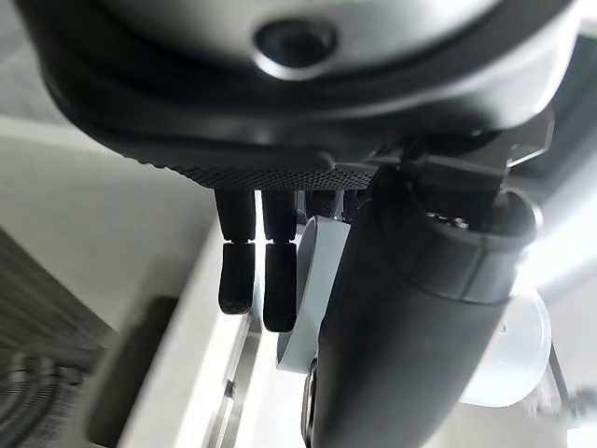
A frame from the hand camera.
> Judge whether pixel [311, 304] lies more than 5.1 centimeters away from the camera. (yes/no)
Yes
> What's the z-distance of pixel [354, 399] from the camera? Use centimetres.
7.8 centimeters
> How far is pixel [230, 232] away from pixel [423, 310]? Use centimetres.
9.9 centimeters
> Does pixel [423, 310] appear closer to the camera than pixel [230, 232] in this picture? (yes/no)
Yes
> In terms of distance from the camera, does pixel [329, 402] exceed pixel [392, 199]? (yes/no)
Yes
